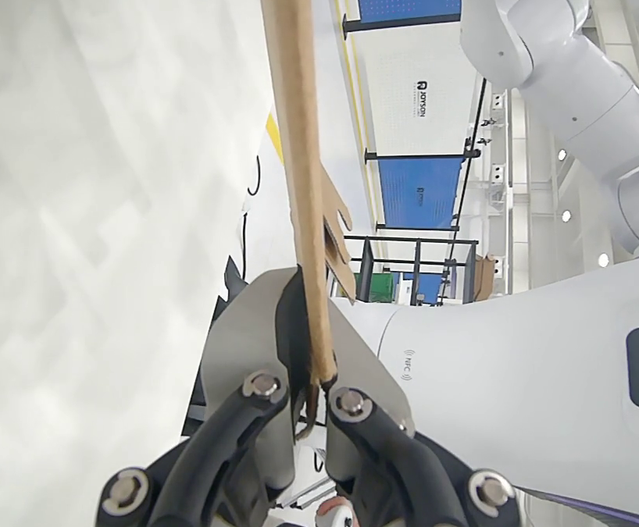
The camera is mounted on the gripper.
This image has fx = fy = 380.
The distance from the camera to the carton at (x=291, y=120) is 7.5 cm.
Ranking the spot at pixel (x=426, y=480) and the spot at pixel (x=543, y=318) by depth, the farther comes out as the spot at pixel (x=543, y=318).
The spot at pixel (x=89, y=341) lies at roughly 23.3 cm from the camera.
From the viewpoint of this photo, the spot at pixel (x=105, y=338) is 24.6 cm away.
